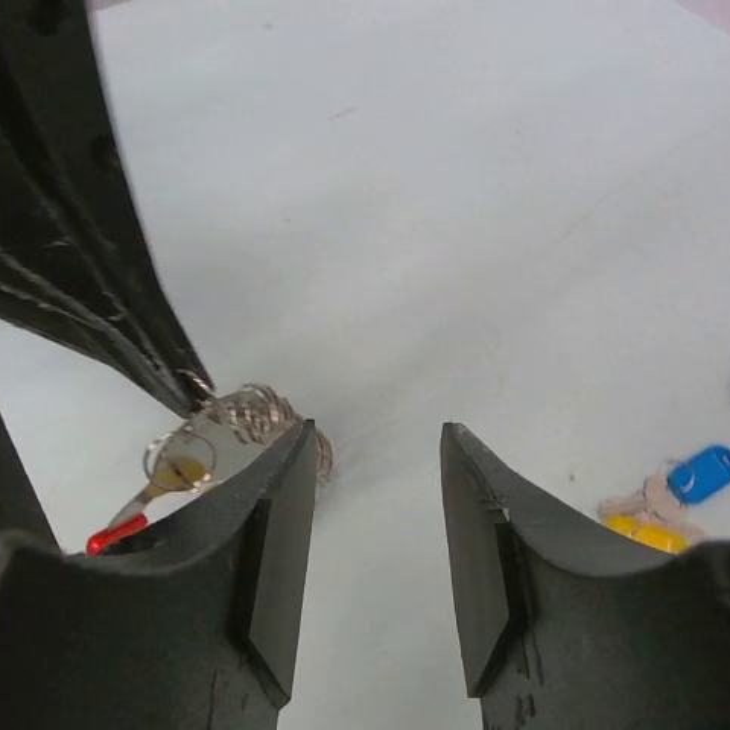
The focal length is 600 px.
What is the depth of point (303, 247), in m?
0.406
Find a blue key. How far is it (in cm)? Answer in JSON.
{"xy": [707, 470], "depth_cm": 33.3}
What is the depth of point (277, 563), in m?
0.097
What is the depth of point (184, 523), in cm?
8.6
